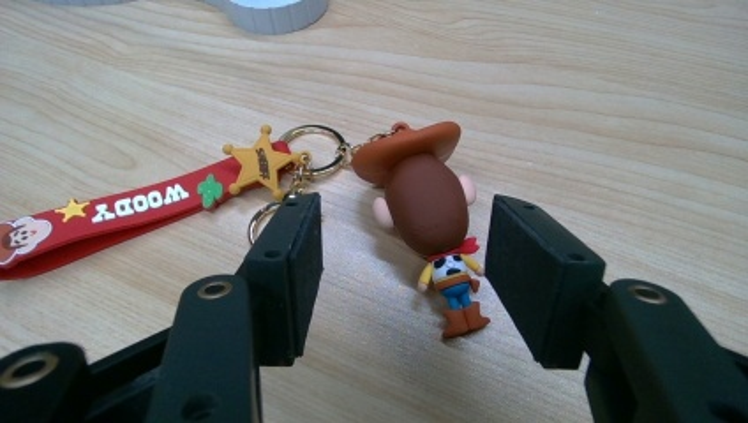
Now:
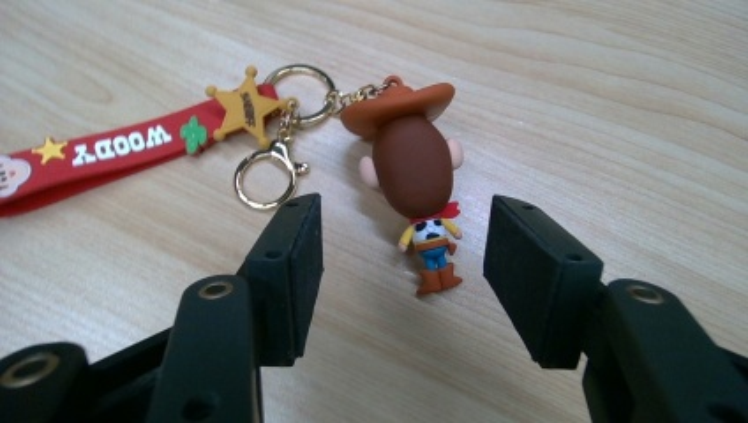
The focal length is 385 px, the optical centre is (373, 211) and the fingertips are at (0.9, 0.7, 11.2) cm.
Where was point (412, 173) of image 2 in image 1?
[425, 207]
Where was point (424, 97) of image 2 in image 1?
[430, 134]
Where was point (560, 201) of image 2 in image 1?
[582, 235]
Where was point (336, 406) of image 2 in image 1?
out of view
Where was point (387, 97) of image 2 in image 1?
[394, 137]
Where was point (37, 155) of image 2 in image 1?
[60, 214]
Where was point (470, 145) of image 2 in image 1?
[482, 187]
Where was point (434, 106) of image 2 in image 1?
[443, 145]
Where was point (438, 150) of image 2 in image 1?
[450, 185]
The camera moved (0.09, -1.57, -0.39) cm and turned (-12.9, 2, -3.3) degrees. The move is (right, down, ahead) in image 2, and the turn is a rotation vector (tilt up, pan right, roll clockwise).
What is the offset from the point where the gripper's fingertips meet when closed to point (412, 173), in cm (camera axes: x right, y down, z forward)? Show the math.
In image 1: (425, 207)
Lens distortion: small
Corrected for the turn = (425, 207) rotated by (12.9, -2, 3.3) degrees = (415, 122)
Parallax in y = 122 - 173 = -51 px
Pixels from centre = 122 - 211 = -89 px
Depth = (focal length * move down - pixels from centre * move ahead) / parallax = (385 * (-1.57) - (-89) * (-0.39)) / (-51) = (-604.45 - 34.71) / (-51) = -639.16 / (-51) = 12.5 cm
Right of the camera = (x - centre x) * depth / focal length = (412 - 373) * 12.5 / 385 = 1.3 cm
Down from the camera = (y - centre y) * depth / focal length = (173 - 211) * 12.5 / 385 = -1.2 cm
From the fingertips = (right, down, depth) - fingertips = (1.3, -1.2, 12.5) - (0.9, 0.7, 11.2) = (0.4, -1.9, 1.3) cm
Is that point where the fingertips would close? no
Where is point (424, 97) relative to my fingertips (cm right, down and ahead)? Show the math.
In image 1: (430, 134)
Lens distortion: small
Corrected for the turn = (430, 134) rotated by (12.9, -2, 3.3) degrees = (427, 42)
Parallax in y = 42 - 97 = -55 px
Pixels from centre = 42 - 211 = -169 px
Depth = (focal length * move down - pixels from centre * move ahead) / parallax = (385 * (-1.57) - (-169) * (-0.39)) / (-55) = (-604.45 - 65.91) / (-55) = -670.36 / (-55) = 12.2 cm
Right of the camera = (x - centre x) * depth / focal length = (424 - 373) * 12.2 / 385 = 1.6 cm
Down from the camera = (y - centre y) * depth / focal length = (97 - 211) * 12.2 / 385 = -3.6 cm
From the fingertips = (right, down, depth) - fingertips = (1.6, -3.6, 12.2) - (0.9, 0.7, 11.2) = (0.7, -4.3, 1.0) cm
Is that point where the fingertips would close? no
